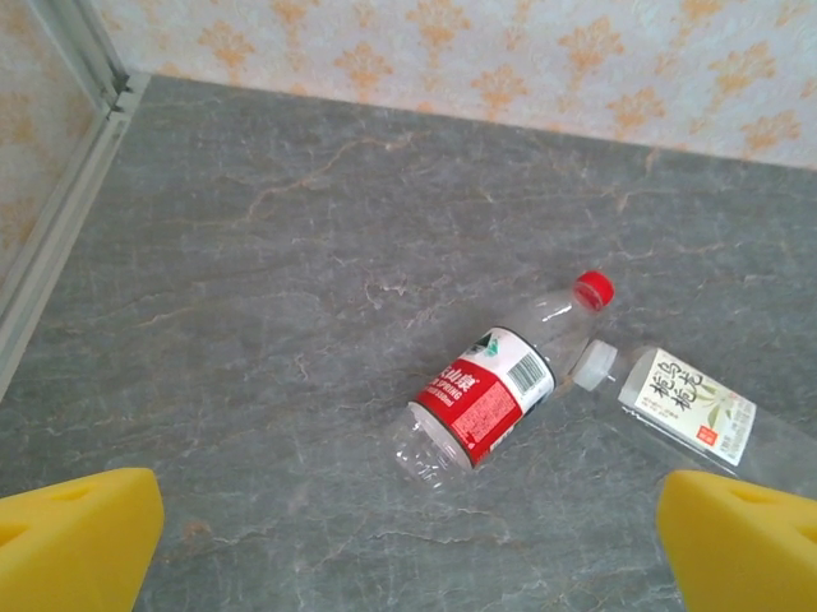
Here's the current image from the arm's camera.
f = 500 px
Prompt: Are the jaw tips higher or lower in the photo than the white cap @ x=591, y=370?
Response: Lower.

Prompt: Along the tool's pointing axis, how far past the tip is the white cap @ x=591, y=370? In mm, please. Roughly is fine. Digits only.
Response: 262

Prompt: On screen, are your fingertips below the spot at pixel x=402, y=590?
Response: No.

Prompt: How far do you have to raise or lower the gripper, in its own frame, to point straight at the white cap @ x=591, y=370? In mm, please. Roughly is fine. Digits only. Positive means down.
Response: 142

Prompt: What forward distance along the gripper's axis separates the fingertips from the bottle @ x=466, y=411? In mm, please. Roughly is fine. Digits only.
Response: 214

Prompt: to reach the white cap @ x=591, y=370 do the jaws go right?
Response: Yes.

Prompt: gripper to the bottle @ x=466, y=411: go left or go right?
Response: right

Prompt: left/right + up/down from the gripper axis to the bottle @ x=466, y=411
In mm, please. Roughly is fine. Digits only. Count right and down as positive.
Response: 40, 145

